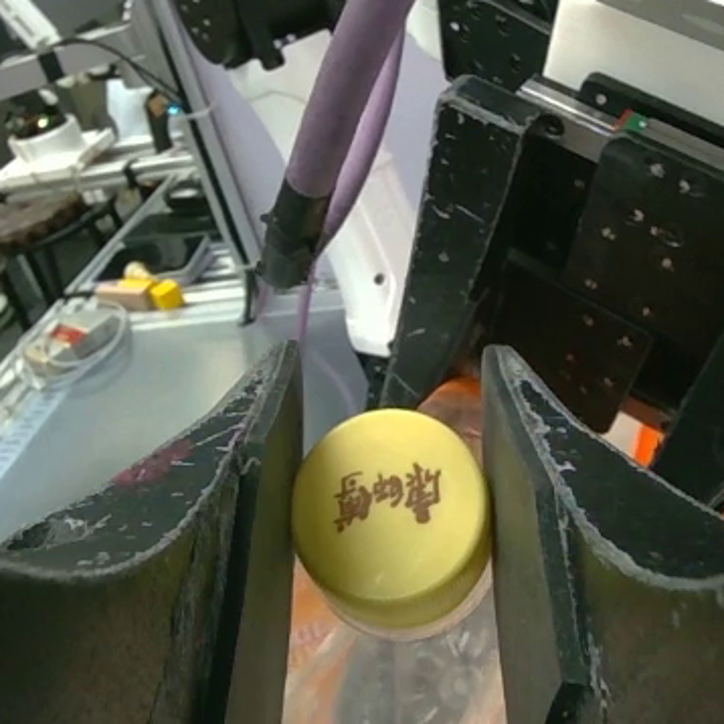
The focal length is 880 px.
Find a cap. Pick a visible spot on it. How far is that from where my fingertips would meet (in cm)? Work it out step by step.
Where the fingertips would meet: at (399, 365), depth ≈ 14.9 cm
Cap: at (389, 496), depth ≈ 11.9 cm
Forward = object depth − fingertip depth = 11.9 − 14.9 = -3.0 cm
Right of the fingertips ≈ -0.1 cm
Down from the fingertips ≈ 1.4 cm
Straight-line distance = √(forward² + right² + down²) = √((-3.0)² + (-0.1)² + 1.4²) = 3.3 cm
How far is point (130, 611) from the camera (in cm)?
5.1
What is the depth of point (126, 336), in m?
0.95
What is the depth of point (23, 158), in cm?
143.4
